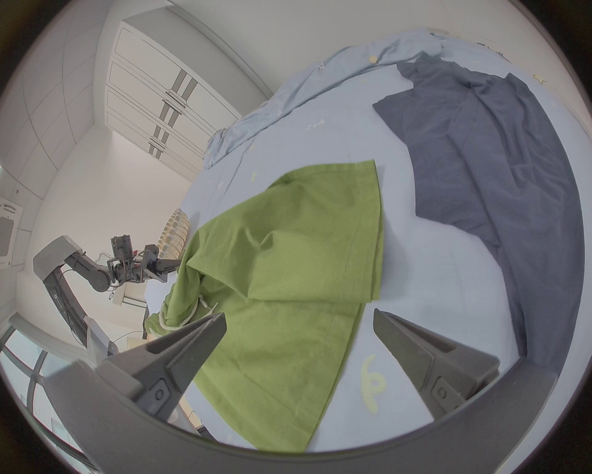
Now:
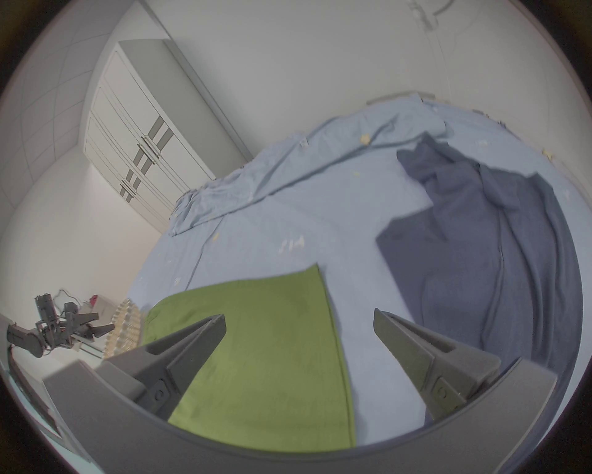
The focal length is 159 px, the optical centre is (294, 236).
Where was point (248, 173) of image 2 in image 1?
[276, 97]
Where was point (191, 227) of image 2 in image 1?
[227, 153]
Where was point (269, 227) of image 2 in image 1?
[297, 123]
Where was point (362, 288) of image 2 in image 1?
[362, 128]
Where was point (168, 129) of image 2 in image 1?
[192, 79]
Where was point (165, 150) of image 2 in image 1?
[191, 99]
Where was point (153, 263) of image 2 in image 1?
[193, 193]
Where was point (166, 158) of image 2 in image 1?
[192, 107]
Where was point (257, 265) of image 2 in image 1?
[289, 143]
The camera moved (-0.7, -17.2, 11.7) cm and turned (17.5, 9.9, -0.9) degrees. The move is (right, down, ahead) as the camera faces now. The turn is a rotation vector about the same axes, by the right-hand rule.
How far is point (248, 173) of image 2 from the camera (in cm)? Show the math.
Same point in image 1: (276, 97)
Lens distortion: too large to triangulate
Depth by eye ≈ 55.9 cm
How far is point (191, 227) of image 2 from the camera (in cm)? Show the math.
Same point in image 1: (227, 153)
Lens distortion: too large to triangulate
Depth by eye ≈ 67.0 cm
